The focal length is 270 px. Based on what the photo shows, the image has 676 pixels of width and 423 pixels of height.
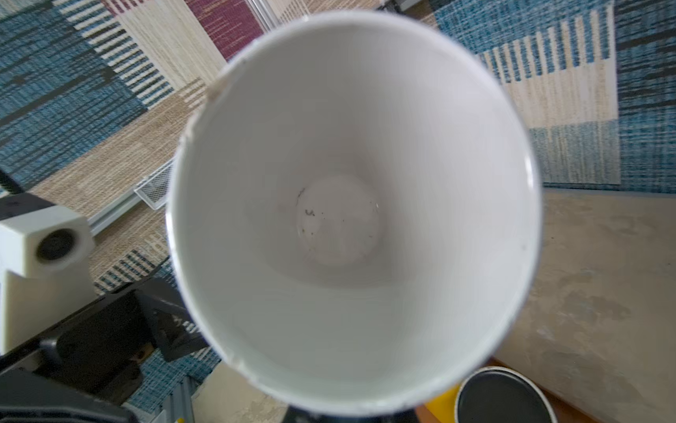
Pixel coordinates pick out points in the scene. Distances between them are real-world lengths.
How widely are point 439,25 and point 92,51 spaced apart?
0.670 metres

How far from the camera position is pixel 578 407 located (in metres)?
0.269

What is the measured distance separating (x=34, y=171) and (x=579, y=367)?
0.907m

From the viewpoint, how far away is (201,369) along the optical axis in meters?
0.090

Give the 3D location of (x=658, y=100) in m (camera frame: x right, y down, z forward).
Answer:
(0.411, -0.132, 0.320)

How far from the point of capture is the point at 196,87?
65.0 centimetres

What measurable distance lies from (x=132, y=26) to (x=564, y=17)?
2.554 feet

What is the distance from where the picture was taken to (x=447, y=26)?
0.434 m

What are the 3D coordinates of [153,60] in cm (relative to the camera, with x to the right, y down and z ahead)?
(-40.5, -31.2, 60.0)

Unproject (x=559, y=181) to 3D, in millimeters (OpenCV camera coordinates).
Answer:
(410, -52, 472)

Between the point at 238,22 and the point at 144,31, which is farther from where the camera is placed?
the point at 238,22

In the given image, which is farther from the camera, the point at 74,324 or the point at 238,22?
the point at 238,22

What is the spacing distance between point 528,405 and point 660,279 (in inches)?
15.75

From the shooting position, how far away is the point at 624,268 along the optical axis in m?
0.325

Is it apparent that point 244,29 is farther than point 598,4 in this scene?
Yes

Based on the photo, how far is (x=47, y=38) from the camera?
1.682 ft

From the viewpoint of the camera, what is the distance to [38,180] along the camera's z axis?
0.531 m

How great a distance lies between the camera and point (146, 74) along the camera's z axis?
59.7 cm

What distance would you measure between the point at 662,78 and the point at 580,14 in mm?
122

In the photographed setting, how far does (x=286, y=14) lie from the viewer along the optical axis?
0.660m

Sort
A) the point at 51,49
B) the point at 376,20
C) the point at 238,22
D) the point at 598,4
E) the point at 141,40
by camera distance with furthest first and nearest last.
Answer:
the point at 238,22 > the point at 141,40 > the point at 51,49 > the point at 598,4 > the point at 376,20

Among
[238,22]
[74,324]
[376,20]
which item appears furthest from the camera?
[238,22]

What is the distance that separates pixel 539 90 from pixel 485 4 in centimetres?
15.0
